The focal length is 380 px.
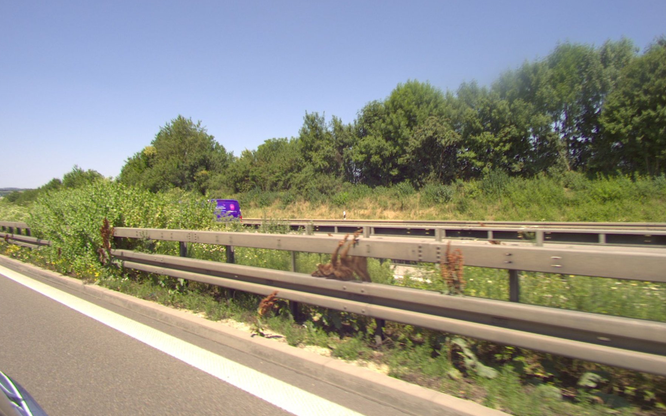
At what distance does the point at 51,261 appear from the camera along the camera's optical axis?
31.0ft

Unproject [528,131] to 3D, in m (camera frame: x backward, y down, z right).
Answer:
(-26.67, -5.17, 13.49)

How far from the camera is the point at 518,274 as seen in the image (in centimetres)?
396

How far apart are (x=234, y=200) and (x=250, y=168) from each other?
34.0 meters

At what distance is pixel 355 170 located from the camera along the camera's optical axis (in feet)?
124

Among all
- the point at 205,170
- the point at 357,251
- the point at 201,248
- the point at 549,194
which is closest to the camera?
the point at 357,251

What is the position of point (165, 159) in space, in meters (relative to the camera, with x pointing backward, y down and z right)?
(-62.00, -7.86, -28.03)

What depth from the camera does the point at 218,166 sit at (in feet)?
193

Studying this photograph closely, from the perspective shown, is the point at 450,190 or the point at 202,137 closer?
the point at 450,190

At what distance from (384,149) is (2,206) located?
26.3 metres

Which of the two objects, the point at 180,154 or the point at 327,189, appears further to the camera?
the point at 180,154

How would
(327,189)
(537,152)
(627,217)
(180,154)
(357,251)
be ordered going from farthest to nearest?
1. (180,154)
2. (327,189)
3. (537,152)
4. (627,217)
5. (357,251)

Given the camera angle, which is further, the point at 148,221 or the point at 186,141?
the point at 186,141

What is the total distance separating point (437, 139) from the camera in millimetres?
29235

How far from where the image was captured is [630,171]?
23.6 metres

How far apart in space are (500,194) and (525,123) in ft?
16.9

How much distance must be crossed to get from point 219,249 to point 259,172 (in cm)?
3780

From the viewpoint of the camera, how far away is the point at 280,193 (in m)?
41.3

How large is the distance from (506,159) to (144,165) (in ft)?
189

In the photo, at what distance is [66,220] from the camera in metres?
8.99

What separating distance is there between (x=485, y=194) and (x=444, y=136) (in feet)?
18.2

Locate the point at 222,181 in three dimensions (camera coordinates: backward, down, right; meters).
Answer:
(-52.29, -3.68, -15.52)

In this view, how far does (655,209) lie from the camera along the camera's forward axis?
20.3 meters
